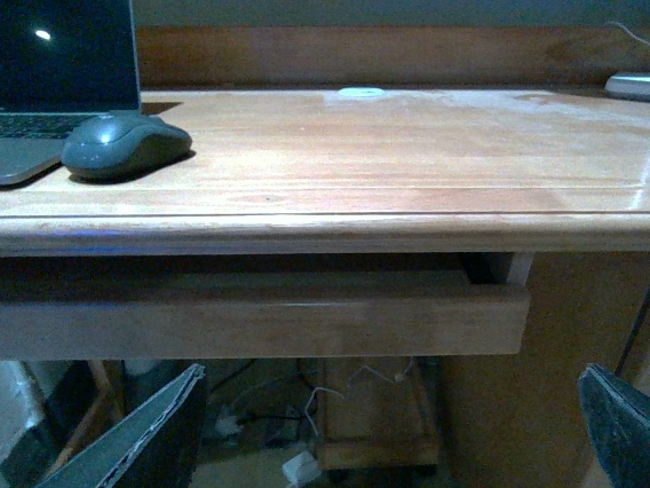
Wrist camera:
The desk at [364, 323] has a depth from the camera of twelve inches.
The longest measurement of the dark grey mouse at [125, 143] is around four inches.
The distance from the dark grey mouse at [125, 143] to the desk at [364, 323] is eight inches.
